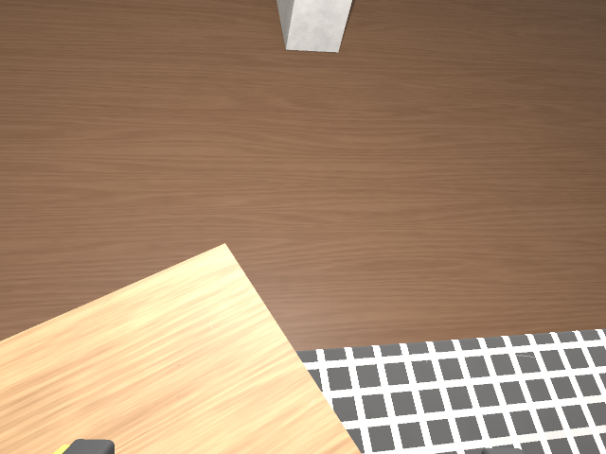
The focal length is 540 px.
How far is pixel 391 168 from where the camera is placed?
4.574 ft

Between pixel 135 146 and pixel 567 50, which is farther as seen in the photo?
pixel 567 50

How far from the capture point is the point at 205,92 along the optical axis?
1.437 meters

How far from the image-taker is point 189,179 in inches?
49.84

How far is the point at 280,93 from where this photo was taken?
1.484m

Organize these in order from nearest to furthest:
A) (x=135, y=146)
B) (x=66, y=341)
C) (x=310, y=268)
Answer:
1. (x=66, y=341)
2. (x=310, y=268)
3. (x=135, y=146)

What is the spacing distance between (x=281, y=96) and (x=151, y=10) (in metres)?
0.491

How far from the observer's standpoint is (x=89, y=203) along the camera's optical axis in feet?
3.878

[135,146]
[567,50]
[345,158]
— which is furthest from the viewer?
[567,50]

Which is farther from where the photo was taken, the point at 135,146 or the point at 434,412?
the point at 135,146

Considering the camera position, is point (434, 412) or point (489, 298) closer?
point (434, 412)

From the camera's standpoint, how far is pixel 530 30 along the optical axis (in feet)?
6.158

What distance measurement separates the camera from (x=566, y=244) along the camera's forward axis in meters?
1.349

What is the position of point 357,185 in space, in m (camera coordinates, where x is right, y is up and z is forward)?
(0.135, 0.102, 1.342)

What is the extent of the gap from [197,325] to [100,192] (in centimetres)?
90.8

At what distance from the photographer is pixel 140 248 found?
3.746 feet

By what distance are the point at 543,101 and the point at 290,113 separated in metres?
0.807

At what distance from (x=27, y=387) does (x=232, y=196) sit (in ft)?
3.048

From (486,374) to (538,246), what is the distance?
1025mm

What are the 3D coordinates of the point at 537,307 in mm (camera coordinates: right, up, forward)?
(530, -183, 1227)

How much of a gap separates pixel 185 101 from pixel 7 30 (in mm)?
521

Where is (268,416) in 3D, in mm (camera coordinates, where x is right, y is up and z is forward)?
(-23, -126, 361)

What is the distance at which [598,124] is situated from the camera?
1.645 meters
